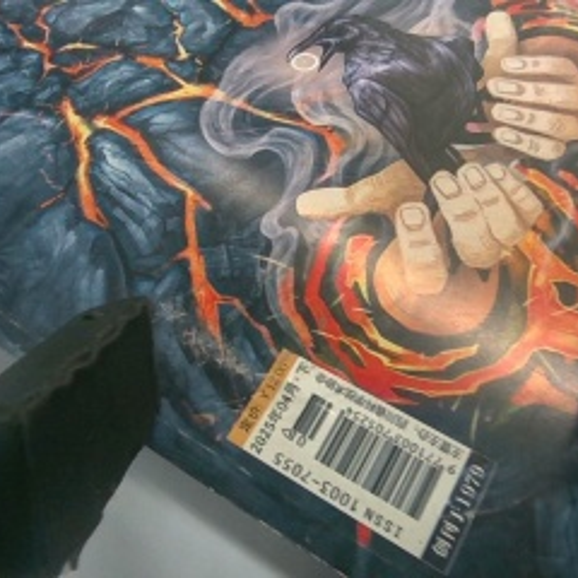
Before I go further, how long is the barcode (centimetres)? No need to be exact.
2 centimetres
Checking: how far is the barcode from my camera right now?
Options: 9 centimetres | 4 centimetres | 2 centimetres | 5 centimetres
9 centimetres
Give me the depth of the cover.
Options: 23 centimetres | 11 centimetres
11 centimetres
